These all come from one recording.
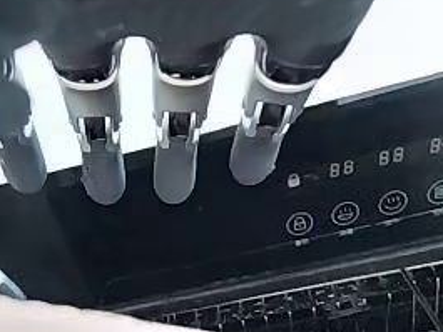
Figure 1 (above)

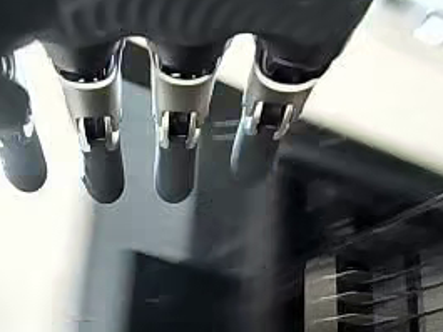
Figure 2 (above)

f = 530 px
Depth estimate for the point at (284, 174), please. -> 0.364 m
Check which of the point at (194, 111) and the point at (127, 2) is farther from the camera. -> the point at (194, 111)
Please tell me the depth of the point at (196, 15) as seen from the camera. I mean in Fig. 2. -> 0.082 m
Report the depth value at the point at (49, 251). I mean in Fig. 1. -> 0.341 m
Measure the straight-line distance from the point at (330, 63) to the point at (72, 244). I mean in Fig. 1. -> 0.255 m
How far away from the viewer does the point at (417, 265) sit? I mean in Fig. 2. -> 0.399 m
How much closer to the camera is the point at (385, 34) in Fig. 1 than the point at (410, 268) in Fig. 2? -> 0.136 m
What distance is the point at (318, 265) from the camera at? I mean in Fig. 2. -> 0.360 m
